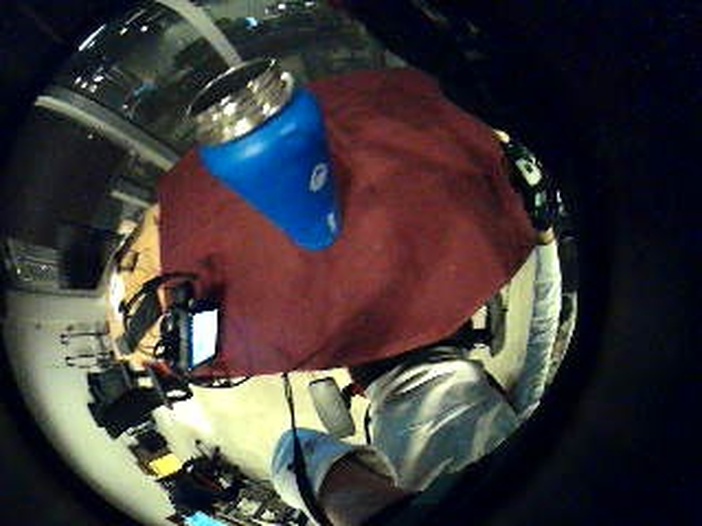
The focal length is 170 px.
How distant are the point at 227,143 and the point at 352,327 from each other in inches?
13.42

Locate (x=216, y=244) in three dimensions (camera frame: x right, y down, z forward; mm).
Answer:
(-225, -63, 424)

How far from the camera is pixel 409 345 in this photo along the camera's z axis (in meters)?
0.285

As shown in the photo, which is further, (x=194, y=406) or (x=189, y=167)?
(x=194, y=406)

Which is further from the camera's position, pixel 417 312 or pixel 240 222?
pixel 240 222

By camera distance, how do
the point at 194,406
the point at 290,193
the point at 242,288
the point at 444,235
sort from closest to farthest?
the point at 290,193, the point at 444,235, the point at 242,288, the point at 194,406

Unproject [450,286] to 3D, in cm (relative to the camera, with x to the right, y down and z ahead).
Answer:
(29.3, 3.5, 26.2)

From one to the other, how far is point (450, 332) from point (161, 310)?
100.6cm

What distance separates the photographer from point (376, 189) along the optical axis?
1.003 ft

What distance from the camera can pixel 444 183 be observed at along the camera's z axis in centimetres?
25.9

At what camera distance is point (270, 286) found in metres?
0.374

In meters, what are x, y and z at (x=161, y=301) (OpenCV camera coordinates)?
(-0.628, 0.151, 0.622)

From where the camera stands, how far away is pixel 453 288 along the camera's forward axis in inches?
10.23

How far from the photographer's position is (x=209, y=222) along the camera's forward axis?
43.3cm

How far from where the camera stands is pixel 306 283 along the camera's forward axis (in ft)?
1.147

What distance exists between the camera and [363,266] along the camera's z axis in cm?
31.6

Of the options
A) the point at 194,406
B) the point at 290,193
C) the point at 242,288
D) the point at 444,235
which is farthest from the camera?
the point at 194,406

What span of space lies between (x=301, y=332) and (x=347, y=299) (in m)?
0.121

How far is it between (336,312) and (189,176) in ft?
2.044

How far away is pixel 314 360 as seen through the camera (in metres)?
0.344

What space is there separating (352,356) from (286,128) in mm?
375

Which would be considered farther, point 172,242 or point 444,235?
point 172,242

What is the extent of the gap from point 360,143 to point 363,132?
0.035 meters
